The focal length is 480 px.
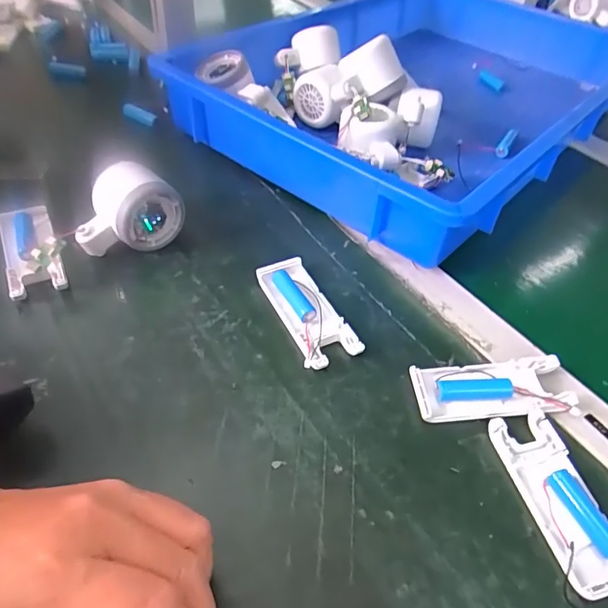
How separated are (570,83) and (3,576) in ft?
2.581

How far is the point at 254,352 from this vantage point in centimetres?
34.8

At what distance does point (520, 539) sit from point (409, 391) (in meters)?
0.108

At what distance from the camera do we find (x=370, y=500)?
28.0 centimetres

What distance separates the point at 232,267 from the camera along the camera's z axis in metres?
0.407

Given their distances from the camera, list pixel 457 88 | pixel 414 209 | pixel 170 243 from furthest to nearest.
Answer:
pixel 457 88, pixel 170 243, pixel 414 209

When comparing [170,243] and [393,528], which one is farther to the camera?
[170,243]

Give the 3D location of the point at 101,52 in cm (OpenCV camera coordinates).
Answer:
(-26.8, -33.2, 65.3)

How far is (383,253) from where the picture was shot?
415 mm

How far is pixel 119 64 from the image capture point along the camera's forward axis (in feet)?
2.156

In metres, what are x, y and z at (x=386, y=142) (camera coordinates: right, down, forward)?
(0.079, -0.154, 0.465)

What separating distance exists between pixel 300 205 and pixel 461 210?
0.539 ft

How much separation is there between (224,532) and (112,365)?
14.2 centimetres

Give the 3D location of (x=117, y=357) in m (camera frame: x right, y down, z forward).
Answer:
(-0.130, 0.038, 0.340)

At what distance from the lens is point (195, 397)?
324mm

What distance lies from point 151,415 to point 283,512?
0.108 metres

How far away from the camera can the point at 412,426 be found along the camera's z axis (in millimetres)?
314

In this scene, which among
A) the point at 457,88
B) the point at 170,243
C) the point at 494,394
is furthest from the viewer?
the point at 457,88

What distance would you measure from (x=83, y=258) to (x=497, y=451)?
347 mm

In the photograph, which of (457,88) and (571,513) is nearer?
(571,513)

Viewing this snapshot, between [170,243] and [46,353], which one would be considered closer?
[46,353]

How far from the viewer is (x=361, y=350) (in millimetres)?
341

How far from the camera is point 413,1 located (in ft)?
2.435
